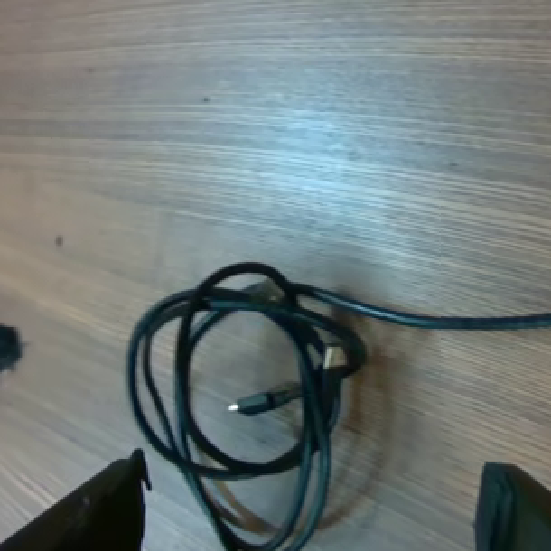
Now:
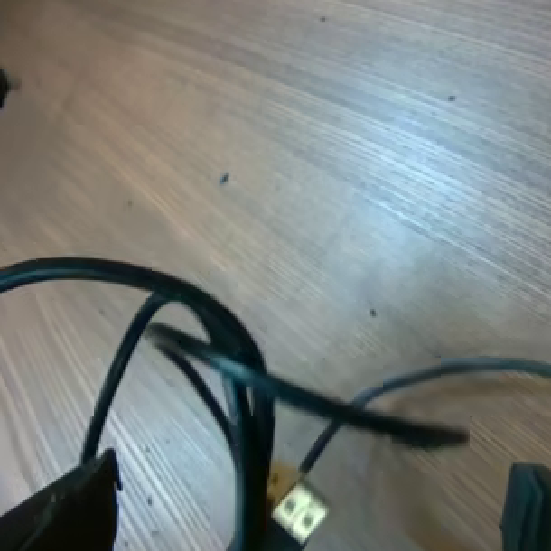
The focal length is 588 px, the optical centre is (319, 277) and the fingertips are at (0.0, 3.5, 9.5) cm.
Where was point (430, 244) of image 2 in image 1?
[229, 231]
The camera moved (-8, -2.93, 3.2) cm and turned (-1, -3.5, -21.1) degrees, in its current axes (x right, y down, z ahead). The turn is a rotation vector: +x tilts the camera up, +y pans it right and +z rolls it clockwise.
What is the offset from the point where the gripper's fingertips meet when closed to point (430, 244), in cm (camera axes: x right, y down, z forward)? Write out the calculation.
Same point in image 1: (229, 231)
Lens distortion: small
Without the rotation = (229, 231) rotated by (1, 3.5, 21.1) degrees = (289, 199)
Parallax in x = 289 - 430 = -141 px
Pixels from centre = 289 - 319 = -30 px
Depth = (focal length * move right - pixels from centre * move ahead) / parallax = (588 * (-8) - (-30) * 3.2) / (-141) = (-4704 - (-96)) / (-141) = -4608 / (-141) = 32.7 cm
Right of the camera = (x - centre x) * depth / focal length = (430 - 319) * 32.7 / 588 = 6.2 cm
Down from the camera = (y - centre y) * depth / focal length = (244 - 277) * 32.7 / 588 = -1.8 cm
From the fingertips = (right, down, depth) - fingertips = (6.2, -1.8, 32.7) - (0.0, 3.5, 9.5) = (6.2, -5.3, 23.2) cm
Between the fingers? no
